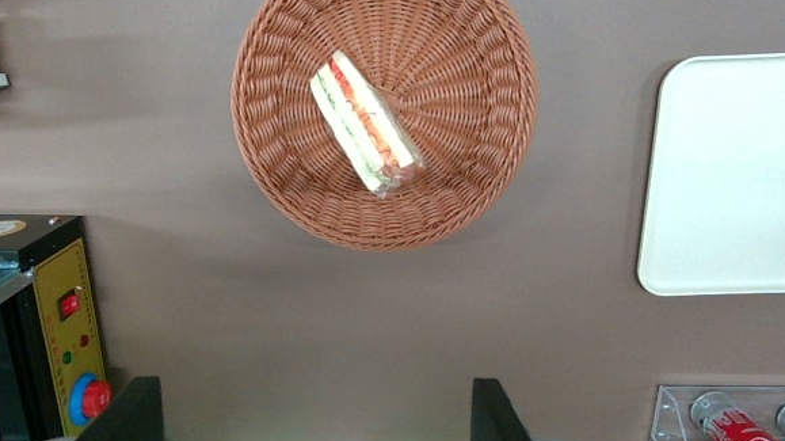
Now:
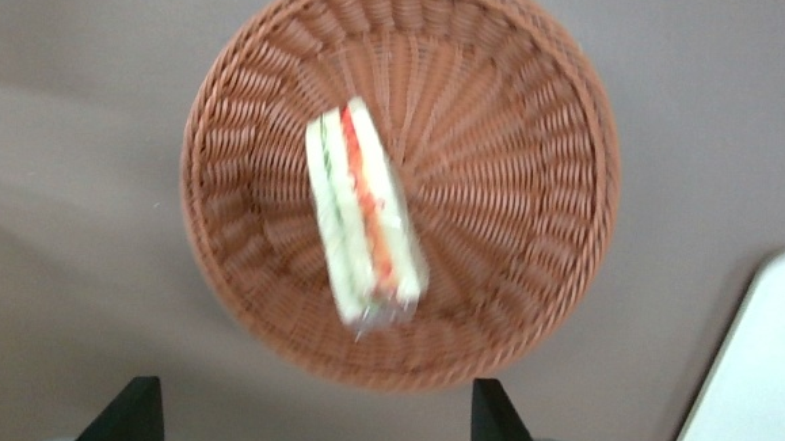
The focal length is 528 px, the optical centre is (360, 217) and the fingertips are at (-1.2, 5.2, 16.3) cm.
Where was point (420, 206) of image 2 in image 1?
[404, 113]
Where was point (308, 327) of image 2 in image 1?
[353, 222]
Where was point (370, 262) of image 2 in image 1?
[376, 152]
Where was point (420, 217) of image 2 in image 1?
[406, 120]
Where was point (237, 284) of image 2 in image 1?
[297, 204]
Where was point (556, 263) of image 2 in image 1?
[508, 122]
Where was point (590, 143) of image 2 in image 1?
[502, 31]
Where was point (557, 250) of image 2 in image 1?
[507, 112]
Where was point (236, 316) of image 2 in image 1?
[303, 225]
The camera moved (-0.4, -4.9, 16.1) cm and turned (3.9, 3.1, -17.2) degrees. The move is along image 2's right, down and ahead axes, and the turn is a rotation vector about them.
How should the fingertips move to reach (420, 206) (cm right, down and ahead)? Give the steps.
Match in image 1: (404, 113)
Lens distortion: small
Corrected for the turn = (404, 113) rotated by (-3.9, -3.1, 17.2) degrees = (398, 163)
Disparity in y = 163 - 206 = -43 px
Pixels from centre = 163 - 217 = -54 px
Depth = (focal length × move down - pixels from centre × move ahead) / disparity = (528 × (-4.9) - (-54) × 16.1) / (-43) = (-2587.2 - (-869.4)) / (-43) = -1717.8 / (-43) = 39.9 cm
Right of the camera = (x - centre x) × depth / focal length = (420 - 360) × 39.9 / 528 = 4.5 cm
Down from the camera = (y - centre y) × depth / focal length = (206 - 217) × 39.9 / 528 = -0.8 cm
From the fingertips = (right, down, depth) - fingertips = (4.5, -0.8, 39.9) - (-1.2, 5.2, 16.3) = (5.7, -6.0, 23.6) cm
Would the fingertips close on that exact spot? no
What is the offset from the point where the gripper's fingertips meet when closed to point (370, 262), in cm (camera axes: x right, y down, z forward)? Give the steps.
Match in image 1: (376, 152)
Lens distortion: small
Corrected for the turn = (376, 152) rotated by (-3.9, -3.1, 17.2) degrees = (361, 191)
Disparity in y = 191 - 262 = -71 px
Pixels from centre = 191 - 217 = -26 px
Depth = (focal length × move down - pixels from centre × move ahead) / disparity = (528 × (-4.9) - (-26) × 16.1) / (-71) = (-2587.2 - (-418.6)) / (-71) = -2168.6 / (-71) = 30.5 cm
Right of the camera = (x - centre x) × depth / focal length = (370 - 360) × 30.5 / 528 = 0.6 cm
Down from the camera = (y - centre y) × depth / focal length = (262 - 217) × 30.5 / 528 = 2.6 cm
From the fingertips = (right, down, depth) - fingertips = (0.6, 2.6, 30.5) - (-1.2, 5.2, 16.3) = (1.8, -2.6, 14.2) cm
Would the fingertips close on that exact spot? no
